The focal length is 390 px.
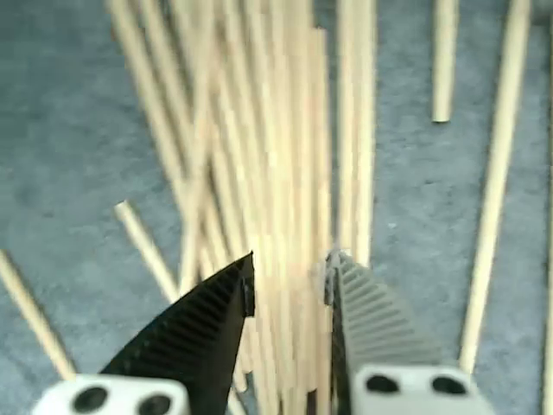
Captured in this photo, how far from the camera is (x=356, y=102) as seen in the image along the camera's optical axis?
0.421 ft

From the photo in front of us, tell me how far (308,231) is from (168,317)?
0.206 feet

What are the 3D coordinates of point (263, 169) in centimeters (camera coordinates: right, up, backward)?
(-0.4, 1.3, -13.8)

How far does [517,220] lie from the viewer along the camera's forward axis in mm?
141

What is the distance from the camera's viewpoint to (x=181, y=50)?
0.414ft

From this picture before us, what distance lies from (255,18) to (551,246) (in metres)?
0.132

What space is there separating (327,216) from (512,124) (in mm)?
67

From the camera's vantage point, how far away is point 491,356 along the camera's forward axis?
6.42 inches

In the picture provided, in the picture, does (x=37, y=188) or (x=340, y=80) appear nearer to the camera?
(x=340, y=80)

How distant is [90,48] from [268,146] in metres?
0.066

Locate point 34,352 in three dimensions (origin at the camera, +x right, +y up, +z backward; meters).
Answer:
(-0.110, -0.066, -0.178)

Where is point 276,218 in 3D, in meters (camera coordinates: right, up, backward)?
(0.000, -0.004, -0.143)

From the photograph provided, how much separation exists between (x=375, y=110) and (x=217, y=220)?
0.069 m

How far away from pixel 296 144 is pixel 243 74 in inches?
1.13

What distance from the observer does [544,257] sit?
146 mm

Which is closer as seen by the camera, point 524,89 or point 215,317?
point 215,317

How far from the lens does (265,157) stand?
136mm

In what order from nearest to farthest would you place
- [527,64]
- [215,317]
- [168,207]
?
[215,317]
[527,64]
[168,207]

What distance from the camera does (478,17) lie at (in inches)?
4.60

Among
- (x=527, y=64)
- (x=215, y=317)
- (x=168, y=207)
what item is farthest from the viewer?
(x=168, y=207)

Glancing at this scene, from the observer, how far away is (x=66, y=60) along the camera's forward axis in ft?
0.424

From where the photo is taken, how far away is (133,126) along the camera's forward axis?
0.137 meters

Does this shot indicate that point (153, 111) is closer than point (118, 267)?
Yes
